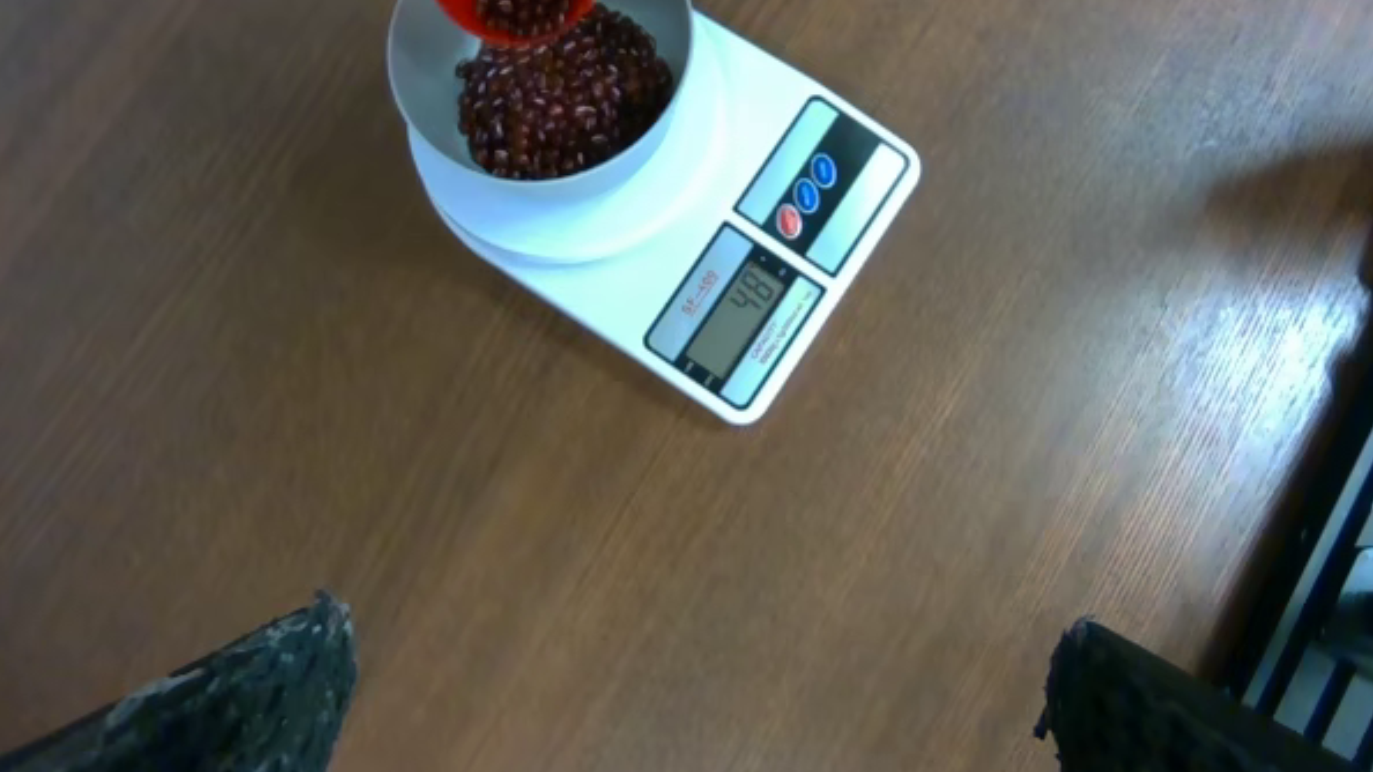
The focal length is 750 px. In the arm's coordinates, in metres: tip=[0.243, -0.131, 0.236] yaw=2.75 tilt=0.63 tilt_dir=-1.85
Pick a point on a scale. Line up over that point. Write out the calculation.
Scale: at (715, 253)
Where the gripper would land: (753, 557)
Error right in the picture ~ -0.017 m
Error up in the picture ~ 0.135 m
Picture right, in the arm's axes = (cos(yaw), sin(yaw)) = (cos(2.75), sin(2.75)) = (-0.924, 0.382)
Picture up, in the arm's axes = (-sin(yaw), cos(yaw)) = (-0.382, -0.924)
Move = error right * picture right + error up * picture up = -0.017 * (-0.924, 0.382) + 0.135 * (-0.382, -0.924) = (-0.036, -0.131) m
New position = tip + move = (0.243, -0.131) + (-0.036, -0.131) = (0.207, -0.262) m
Distance to move = sqrt((-0.036)**2 + (-0.131)**2) = 0.136 m
Lined up before moving (within 0.02 m)? 0.136 >= 0.02, so no
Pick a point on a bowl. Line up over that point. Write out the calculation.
Bowl: at (431, 45)
Where the gripper would land: (753, 557)
Error right in the picture ~ -0.132 m
Error up in the picture ~ 0.210 m
Picture right, in the arm's axes = (cos(yaw), sin(yaw)) = (cos(2.75), sin(2.75)) = (-0.924, 0.382)
Picture up, in the arm's axes = (-sin(yaw), cos(yaw)) = (-0.382, -0.924)
Move = error right * picture right + error up * picture up = -0.132 * (-0.924, 0.382) + 0.210 * (-0.382, -0.924) = (0.042, -0.244) m
New position = tip + move = (0.243, -0.131) + (0.042, -0.244) = (0.285, -0.375) m
Distance to move = sqrt(0.042**2 + (-0.244)**2) = 0.248 m
Lined up before moving (within 0.02 m)? 0.248 >= 0.02, so no
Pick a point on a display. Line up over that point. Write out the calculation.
Display: at (745, 306)
Where the gripper would land: (753, 557)
Error right in the picture ~ -0.003 m
Error up in the picture ~ 0.111 m
Picture right, in the arm's axes = (cos(yaw), sin(yaw)) = (cos(2.75), sin(2.75)) = (-0.924, 0.382)
Picture up, in the arm's axes = (-sin(yaw), cos(yaw)) = (-0.382, -0.924)
Move = error right * picture right + error up * picture up = -0.003 * (-0.924, 0.382) + 0.111 * (-0.382, -0.924) = (-0.040, -0.104) m
New position = tip + move = (0.243, -0.131) + (-0.040, -0.104) = (0.203, -0.235) m
Distance to move = sqrt((-0.040)**2 + (-0.104)**2) = 0.111 m
Lined up before moving (within 0.02 m)? 0.111 >= 0.02, so no
